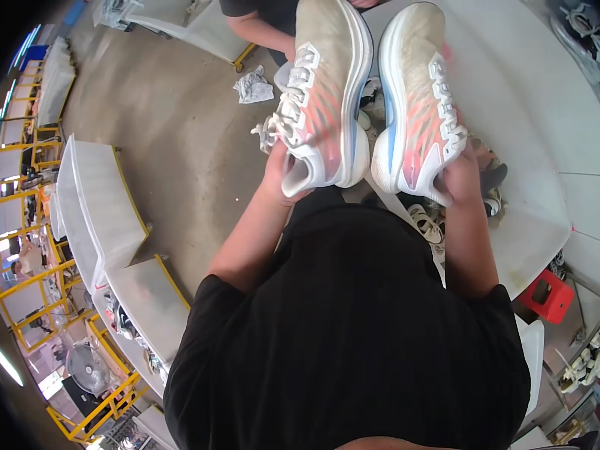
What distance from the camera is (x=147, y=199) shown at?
6.759 ft

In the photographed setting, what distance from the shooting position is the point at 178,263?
6.721 feet

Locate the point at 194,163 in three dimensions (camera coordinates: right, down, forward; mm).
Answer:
(-908, -531, 1779)

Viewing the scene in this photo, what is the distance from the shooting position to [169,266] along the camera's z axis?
6.884ft

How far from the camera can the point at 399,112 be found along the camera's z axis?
0.215 m

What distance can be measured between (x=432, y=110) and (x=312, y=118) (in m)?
0.125

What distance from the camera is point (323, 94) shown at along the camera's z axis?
0.202m

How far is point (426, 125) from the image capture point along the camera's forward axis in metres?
0.197

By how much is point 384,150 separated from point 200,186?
181.6 centimetres

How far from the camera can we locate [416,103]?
0.190 meters

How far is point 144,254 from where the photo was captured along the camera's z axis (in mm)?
2164

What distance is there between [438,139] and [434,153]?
17 millimetres

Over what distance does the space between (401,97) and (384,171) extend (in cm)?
9.7

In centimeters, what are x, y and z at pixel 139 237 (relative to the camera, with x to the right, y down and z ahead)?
(-164.7, 10.7, 192.3)

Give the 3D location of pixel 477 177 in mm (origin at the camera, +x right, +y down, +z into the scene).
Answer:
(227, -65, 228)

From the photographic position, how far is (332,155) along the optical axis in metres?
0.252

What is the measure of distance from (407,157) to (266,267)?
0.813ft

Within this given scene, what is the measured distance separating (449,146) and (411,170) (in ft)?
0.181
